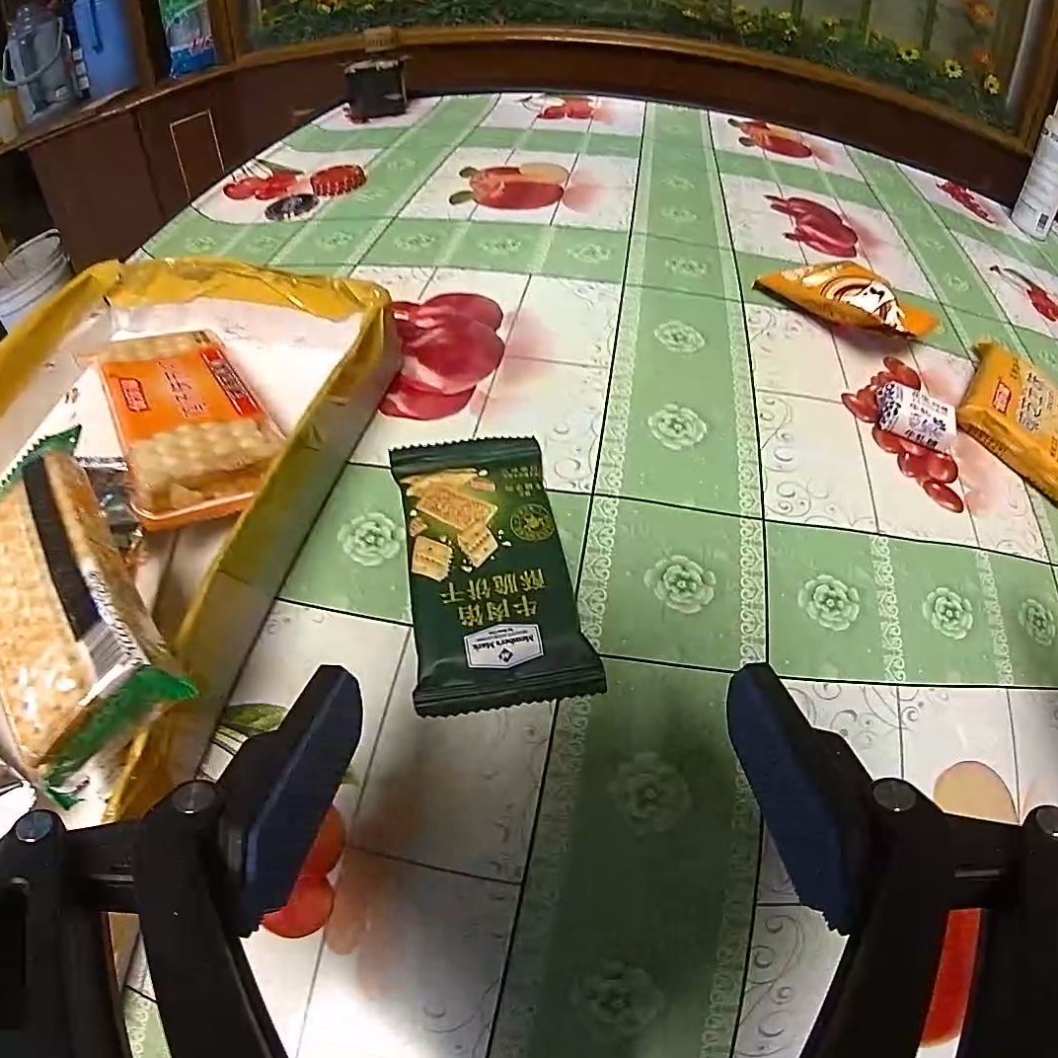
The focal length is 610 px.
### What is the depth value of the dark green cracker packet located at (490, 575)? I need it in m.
0.176 metres

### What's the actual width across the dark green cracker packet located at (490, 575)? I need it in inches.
1.8 inches

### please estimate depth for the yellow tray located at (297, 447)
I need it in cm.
16.8 centimetres

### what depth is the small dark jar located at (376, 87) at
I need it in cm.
44.8 centimetres

